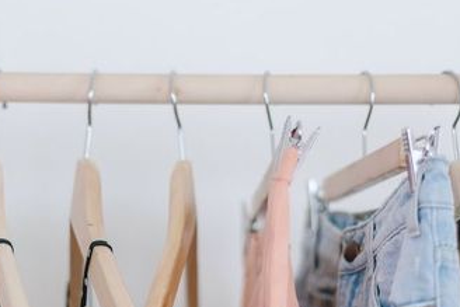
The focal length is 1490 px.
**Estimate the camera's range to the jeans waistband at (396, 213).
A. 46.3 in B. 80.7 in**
A. 46.3 in

